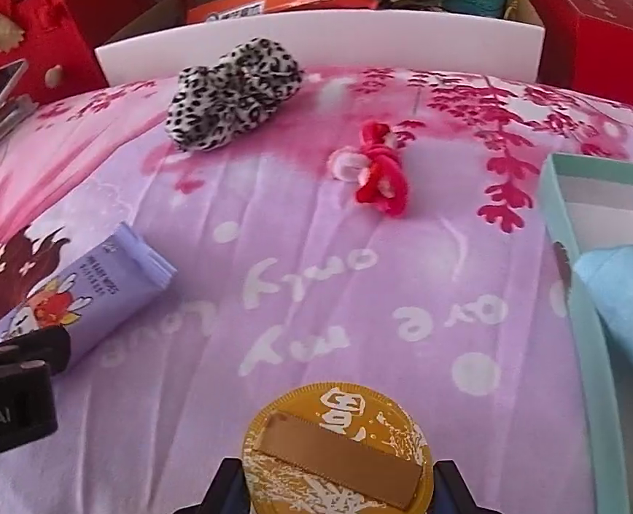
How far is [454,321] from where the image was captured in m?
0.174

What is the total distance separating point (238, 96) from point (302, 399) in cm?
21.2

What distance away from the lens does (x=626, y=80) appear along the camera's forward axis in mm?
334

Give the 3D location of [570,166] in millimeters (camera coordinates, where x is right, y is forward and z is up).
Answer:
(126, 199, 52)

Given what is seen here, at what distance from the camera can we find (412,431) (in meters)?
0.112

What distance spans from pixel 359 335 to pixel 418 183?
98 millimetres

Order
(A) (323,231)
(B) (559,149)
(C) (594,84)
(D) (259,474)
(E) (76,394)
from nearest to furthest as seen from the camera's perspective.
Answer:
(D) (259,474) → (E) (76,394) → (A) (323,231) → (B) (559,149) → (C) (594,84)

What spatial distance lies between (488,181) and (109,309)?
0.198m

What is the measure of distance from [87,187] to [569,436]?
305 mm

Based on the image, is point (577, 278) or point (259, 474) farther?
point (577, 278)

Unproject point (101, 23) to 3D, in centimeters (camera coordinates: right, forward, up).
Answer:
(-22.7, 39.9, 26.4)

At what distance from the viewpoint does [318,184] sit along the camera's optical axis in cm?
24.0

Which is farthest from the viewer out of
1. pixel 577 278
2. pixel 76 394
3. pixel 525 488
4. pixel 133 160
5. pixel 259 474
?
pixel 133 160

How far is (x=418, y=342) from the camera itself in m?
0.170

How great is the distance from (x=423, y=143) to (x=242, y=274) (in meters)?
0.132

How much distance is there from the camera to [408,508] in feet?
0.314

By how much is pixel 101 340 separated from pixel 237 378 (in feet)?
0.233

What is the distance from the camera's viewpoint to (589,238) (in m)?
0.196

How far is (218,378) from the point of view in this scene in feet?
0.554

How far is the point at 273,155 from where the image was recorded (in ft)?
0.859

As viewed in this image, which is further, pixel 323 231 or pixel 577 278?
pixel 323 231

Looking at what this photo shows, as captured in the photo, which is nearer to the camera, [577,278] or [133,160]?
[577,278]

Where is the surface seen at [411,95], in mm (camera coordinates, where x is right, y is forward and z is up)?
(64, 295, 115)
